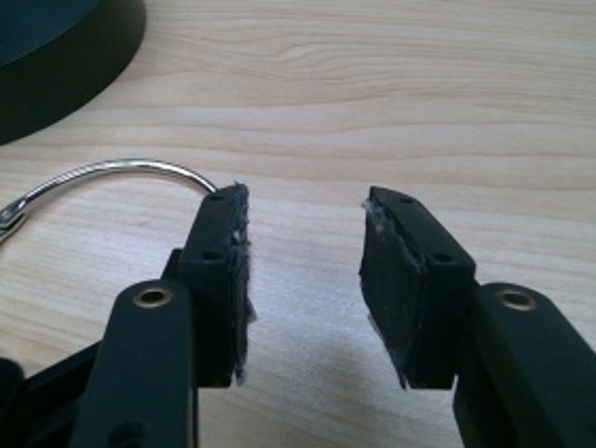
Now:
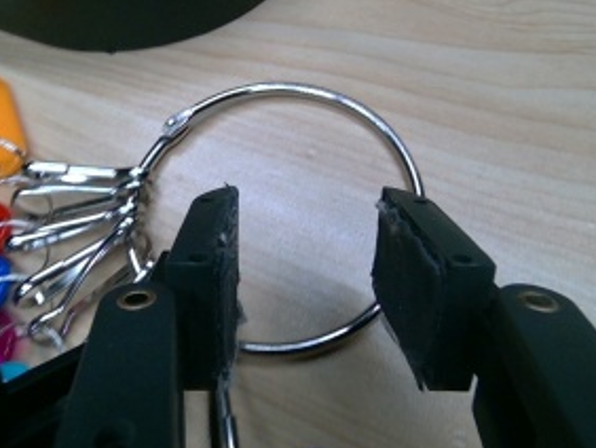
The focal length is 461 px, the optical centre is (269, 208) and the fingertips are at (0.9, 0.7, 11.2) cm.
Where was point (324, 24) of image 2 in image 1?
[157, 103]
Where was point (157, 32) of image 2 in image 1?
[3, 130]
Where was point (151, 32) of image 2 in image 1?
out of view
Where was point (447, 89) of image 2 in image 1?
[267, 144]
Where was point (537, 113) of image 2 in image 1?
[348, 152]
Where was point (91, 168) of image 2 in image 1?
out of view
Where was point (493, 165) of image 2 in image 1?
[311, 204]
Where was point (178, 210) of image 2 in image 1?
[15, 295]
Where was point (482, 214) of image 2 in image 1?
[303, 250]
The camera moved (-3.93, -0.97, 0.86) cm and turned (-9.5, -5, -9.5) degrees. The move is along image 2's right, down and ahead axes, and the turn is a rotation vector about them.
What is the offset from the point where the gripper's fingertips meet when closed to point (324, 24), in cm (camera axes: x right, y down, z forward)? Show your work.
Same point in image 1: (157, 103)
Lens distortion: small
With the camera's turn undone = (157, 103) rotated by (9.5, 5, 9.5) degrees = (220, 7)
Disparity in x = 220 - 324 = -104 px
Pixels from centre = 220 - 269 = -49 px
Depth = (focal length * move right - pixels from centre * move ahead) / disparity = (461 * (-3.93) - (-49) * 0.86) / (-104) = (-1811.73 - (-42.14)) / (-104) = -1769.59 / (-104) = 17.0 cm
Right of the camera = (x - centre x) * depth / focal length = (324 - 269) * 17.0 / 461 = 2.0 cm
Down from the camera = (y - centre y) * depth / focal length = (24 - 208) * 17.0 / 461 = -6.8 cm
Offset = (right, down, depth) - fingertips = (2.0, -6.8, 17.0) - (0.9, 0.7, 11.2) = (1.1, -7.5, 5.8) cm
Would closing now pinch that exact spot? no
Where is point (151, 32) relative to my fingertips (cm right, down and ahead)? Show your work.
Same point in image 1: out of view, so can't triangulate
Depth: about 16.0 cm
Right of the camera = (x - centre x) * depth / focal length = (151 - 269) * 16.0 / 461 = -4.1 cm
Down from the camera = (y - centre y) * depth / focal length = (32 - 208) * 16.0 / 461 = -6.1 cm
Offset = (right, down, depth) - fingertips = (-4.1, -6.1, 16.0) - (0.9, 0.7, 11.2) = (-5.0, -6.8, 4.8) cm
Would closing now pinch that exact spot? no
